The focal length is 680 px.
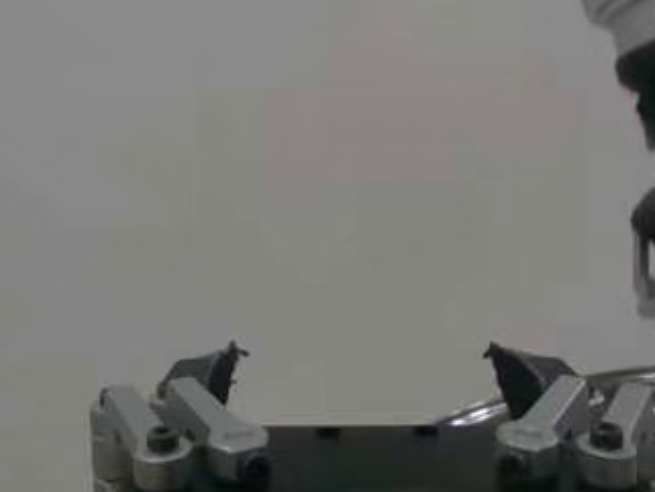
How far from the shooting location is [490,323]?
2.409ft

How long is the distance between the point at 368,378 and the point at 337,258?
127 mm

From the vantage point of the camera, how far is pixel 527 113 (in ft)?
2.440

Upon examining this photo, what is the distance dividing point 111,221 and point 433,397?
14.69 inches

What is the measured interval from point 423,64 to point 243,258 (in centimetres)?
28.0

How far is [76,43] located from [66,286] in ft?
0.756

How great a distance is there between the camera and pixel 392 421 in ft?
2.383

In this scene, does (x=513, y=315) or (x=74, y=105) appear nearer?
(x=74, y=105)

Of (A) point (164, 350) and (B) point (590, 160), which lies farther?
(B) point (590, 160)

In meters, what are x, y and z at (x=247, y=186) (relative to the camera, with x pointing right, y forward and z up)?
(-0.079, 0.672, 0.059)

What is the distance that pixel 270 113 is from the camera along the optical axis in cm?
67.6

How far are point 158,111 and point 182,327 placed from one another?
0.211 meters

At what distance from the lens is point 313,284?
2.257 feet

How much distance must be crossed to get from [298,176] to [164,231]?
0.144 meters

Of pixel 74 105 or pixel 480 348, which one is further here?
pixel 480 348

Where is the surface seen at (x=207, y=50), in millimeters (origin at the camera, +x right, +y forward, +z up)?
(-119, 659, 194)

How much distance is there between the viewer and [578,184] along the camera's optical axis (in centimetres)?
76.8

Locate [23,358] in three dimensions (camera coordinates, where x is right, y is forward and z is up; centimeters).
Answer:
(-28.2, 62.9, -10.4)

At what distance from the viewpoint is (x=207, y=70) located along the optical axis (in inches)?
25.99

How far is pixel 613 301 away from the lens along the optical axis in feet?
2.525

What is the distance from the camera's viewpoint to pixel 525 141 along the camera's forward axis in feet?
2.443
